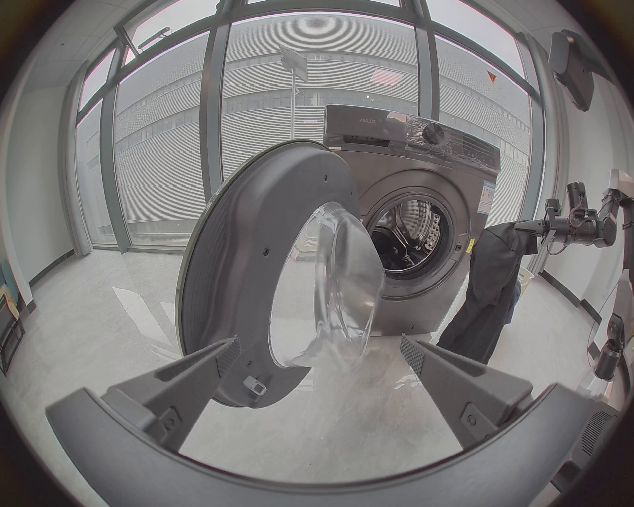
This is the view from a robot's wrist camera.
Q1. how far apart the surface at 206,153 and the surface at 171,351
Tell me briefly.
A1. Just about 118.7 cm.

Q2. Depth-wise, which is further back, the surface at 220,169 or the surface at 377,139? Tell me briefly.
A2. The more distant is the surface at 220,169.

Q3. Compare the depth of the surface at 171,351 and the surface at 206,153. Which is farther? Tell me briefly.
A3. The surface at 206,153 is further away.

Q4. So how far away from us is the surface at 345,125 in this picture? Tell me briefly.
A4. About 36.0 cm from the camera.

